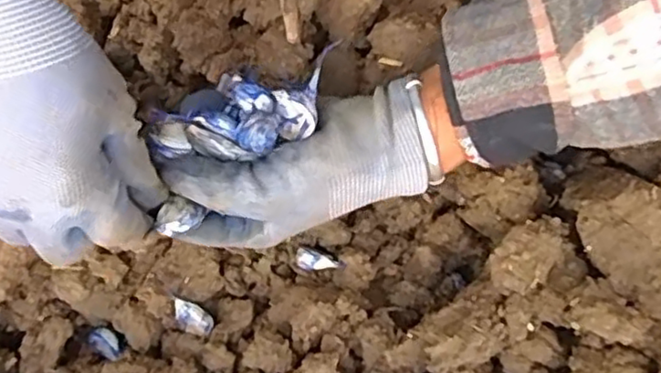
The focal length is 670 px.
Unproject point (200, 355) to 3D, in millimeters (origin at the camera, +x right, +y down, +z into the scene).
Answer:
(-79, 102, 407)

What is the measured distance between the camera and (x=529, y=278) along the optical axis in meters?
0.342

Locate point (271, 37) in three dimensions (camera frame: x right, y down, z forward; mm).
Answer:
(-33, -83, 375)

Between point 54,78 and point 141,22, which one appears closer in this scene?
point 54,78

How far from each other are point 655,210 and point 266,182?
194 millimetres

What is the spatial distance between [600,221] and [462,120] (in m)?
0.098

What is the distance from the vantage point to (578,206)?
362mm

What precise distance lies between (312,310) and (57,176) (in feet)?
0.561

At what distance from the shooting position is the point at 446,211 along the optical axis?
0.416 m

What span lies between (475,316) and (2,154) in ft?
0.740

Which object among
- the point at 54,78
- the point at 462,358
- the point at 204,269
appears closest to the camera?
the point at 54,78

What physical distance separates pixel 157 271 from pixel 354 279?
0.123m

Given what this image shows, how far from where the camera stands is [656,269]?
0.338 metres

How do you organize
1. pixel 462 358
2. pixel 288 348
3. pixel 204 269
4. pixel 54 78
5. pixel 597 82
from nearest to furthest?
pixel 54 78 < pixel 597 82 < pixel 462 358 < pixel 288 348 < pixel 204 269

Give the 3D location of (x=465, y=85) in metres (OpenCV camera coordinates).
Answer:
(0.062, -0.046, 0.307)

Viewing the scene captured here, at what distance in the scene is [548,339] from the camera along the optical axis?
345mm

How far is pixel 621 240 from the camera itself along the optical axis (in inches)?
13.51

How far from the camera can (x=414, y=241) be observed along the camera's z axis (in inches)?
16.36

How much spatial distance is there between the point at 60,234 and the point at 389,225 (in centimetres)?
20.7

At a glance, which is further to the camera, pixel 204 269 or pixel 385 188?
pixel 204 269

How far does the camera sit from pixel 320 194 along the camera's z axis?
0.319 m

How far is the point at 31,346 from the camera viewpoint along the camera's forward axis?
42.1cm

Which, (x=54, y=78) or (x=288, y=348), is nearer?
(x=54, y=78)
